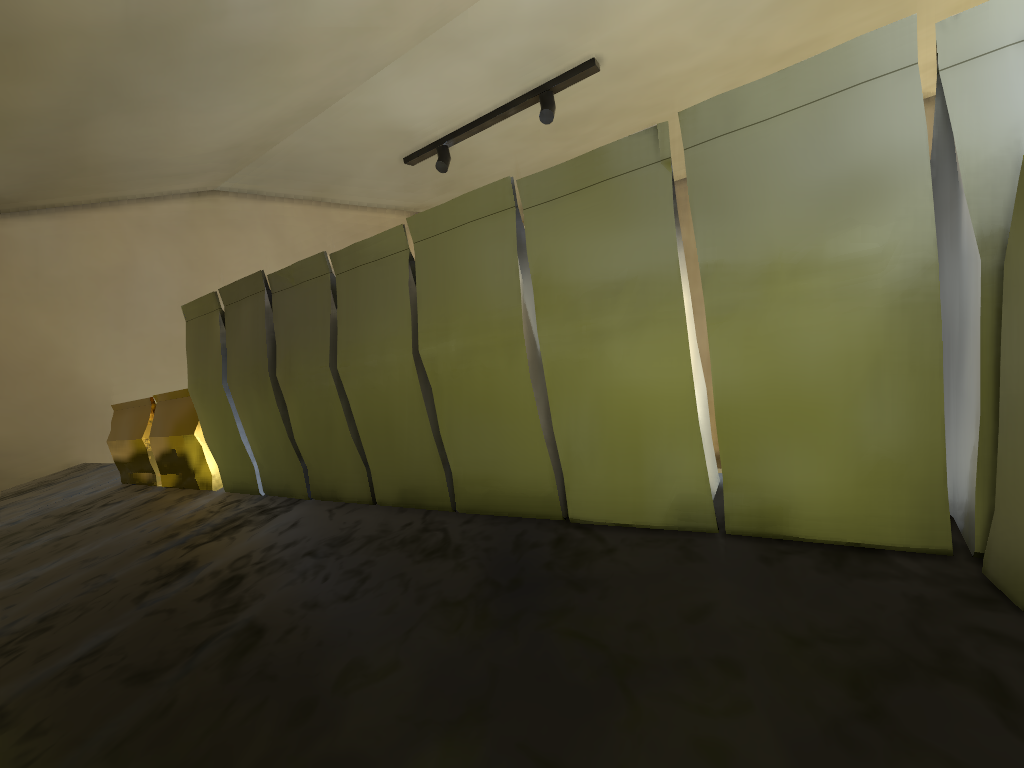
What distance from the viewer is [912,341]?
201mm

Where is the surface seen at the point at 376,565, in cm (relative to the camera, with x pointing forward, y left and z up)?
(33.3, 11.3, -15.1)

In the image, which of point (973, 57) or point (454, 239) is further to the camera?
point (454, 239)

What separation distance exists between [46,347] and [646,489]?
181.0 cm

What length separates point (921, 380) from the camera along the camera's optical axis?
0.20m

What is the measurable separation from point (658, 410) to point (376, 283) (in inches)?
11.26

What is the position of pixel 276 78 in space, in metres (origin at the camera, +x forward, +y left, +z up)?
(1.000, 0.587, 0.762)

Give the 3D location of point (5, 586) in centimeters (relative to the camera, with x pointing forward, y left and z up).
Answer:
(46.6, 58.8, -23.5)

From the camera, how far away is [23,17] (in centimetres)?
58.7

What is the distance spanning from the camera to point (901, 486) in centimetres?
21.9

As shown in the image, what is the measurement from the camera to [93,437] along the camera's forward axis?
130.5cm

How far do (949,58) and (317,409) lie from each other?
1.744 ft

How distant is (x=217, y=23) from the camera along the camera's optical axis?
2.429 feet

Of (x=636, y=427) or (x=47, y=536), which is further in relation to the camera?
(x=47, y=536)

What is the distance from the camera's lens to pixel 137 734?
22.5 cm

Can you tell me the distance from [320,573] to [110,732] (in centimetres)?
13.5

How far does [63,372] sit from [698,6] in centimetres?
226.4

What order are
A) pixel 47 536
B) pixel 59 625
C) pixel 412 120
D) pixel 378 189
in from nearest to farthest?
1. pixel 59 625
2. pixel 47 536
3. pixel 412 120
4. pixel 378 189

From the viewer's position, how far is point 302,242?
6.568ft

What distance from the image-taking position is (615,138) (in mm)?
2218

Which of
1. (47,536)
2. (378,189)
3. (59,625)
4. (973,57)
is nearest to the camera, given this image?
(973,57)

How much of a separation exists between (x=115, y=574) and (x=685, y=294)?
628mm

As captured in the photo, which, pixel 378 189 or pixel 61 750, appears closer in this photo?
pixel 61 750
